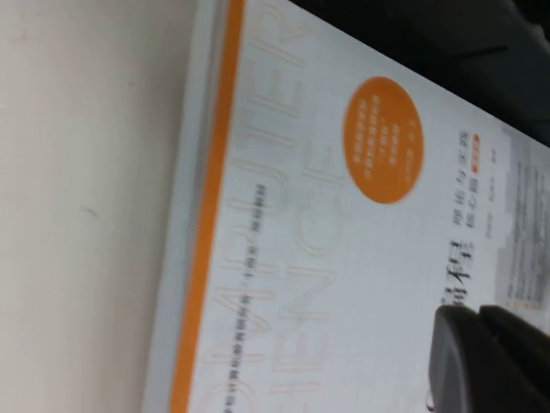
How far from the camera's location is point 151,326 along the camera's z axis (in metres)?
0.218

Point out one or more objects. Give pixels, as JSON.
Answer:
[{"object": "cover", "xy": [369, 258]}]

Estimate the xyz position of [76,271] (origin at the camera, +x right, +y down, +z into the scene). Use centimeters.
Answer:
(-7.4, 2.2, 19.9)

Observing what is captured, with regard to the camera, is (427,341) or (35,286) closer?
(35,286)

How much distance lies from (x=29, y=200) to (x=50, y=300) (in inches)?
1.48

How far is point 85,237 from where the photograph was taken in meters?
0.202

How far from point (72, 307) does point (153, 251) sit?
3.9cm

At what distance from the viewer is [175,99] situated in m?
0.230

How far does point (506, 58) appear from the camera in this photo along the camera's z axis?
0.242 m

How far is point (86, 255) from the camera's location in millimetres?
202

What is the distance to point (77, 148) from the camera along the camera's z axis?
0.659 ft

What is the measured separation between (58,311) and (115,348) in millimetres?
28

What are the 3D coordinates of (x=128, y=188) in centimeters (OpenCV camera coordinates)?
(-5.9, -1.0, 21.4)

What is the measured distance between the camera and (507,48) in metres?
0.234

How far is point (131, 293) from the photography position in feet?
0.701

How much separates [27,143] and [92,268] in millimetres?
52
